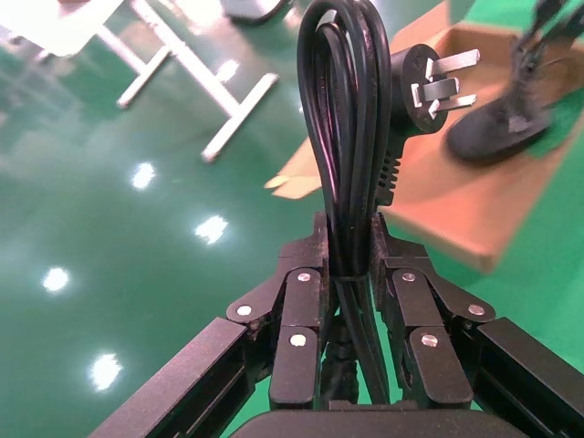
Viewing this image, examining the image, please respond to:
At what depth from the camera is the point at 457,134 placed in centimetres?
43.1

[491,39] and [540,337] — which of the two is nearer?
[540,337]

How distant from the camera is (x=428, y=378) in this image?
0.271 feet

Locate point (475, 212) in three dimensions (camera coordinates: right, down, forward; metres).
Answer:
(0.190, -0.007, 0.395)

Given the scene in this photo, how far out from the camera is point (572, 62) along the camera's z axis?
0.387 meters

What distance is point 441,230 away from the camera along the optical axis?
1.220 feet

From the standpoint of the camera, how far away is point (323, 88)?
5.75 inches

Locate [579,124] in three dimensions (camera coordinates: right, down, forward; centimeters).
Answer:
(29.4, -9.7, 38.0)

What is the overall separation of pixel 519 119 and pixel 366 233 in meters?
0.337

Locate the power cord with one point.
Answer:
(344,118)

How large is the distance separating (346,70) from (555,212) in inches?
13.03

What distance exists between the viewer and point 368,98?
0.427 feet

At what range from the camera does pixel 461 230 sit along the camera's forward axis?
394mm

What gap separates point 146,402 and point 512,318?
1.148 feet

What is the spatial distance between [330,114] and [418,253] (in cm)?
6.0

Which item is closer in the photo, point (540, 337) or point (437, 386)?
point (437, 386)

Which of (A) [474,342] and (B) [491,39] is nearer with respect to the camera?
(A) [474,342]

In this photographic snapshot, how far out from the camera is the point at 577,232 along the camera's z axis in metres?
0.345
